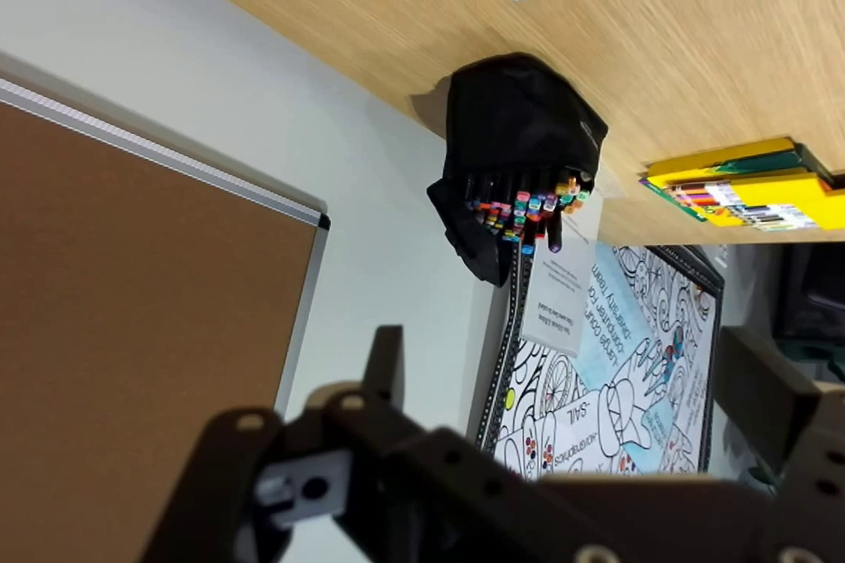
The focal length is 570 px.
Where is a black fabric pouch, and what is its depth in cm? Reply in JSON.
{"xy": [526, 127], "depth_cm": 61.5}
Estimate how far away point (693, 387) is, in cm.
178.8
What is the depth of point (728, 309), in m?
2.08
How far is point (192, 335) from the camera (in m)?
0.63
